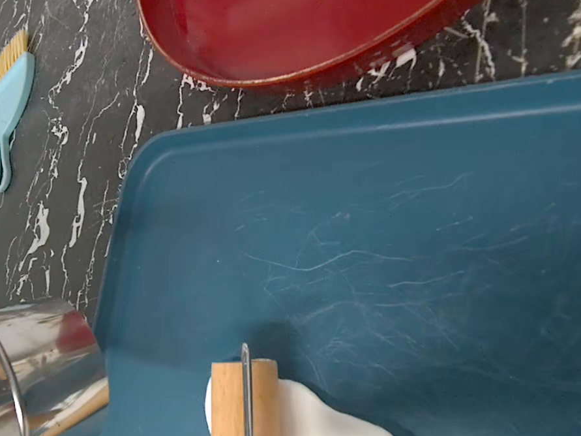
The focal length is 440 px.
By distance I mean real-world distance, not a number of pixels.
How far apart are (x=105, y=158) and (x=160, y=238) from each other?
3.71 inches

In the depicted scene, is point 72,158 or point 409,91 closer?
point 409,91

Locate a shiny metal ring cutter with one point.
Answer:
(30,386)

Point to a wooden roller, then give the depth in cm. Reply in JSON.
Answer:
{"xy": [230, 421], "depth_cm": 16.2}

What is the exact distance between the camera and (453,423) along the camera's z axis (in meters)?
0.158

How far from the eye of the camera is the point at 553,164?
16.6 cm

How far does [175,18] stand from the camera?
310 mm

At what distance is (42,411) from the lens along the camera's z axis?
17.4 centimetres

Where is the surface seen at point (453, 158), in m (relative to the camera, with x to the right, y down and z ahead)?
(0.066, -0.022, 0.185)

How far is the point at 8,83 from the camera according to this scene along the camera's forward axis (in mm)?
423

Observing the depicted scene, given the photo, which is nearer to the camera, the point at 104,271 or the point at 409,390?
the point at 409,390

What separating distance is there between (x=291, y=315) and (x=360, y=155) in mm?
77

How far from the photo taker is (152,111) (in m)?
0.304

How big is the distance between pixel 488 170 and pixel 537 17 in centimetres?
6.2

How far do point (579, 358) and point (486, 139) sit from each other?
82mm

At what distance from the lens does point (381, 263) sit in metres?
0.189

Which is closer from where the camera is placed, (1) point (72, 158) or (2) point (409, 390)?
(2) point (409, 390)

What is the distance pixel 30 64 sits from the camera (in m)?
0.414

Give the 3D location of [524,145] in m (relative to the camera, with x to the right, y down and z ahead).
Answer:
(0.088, -0.025, 0.172)
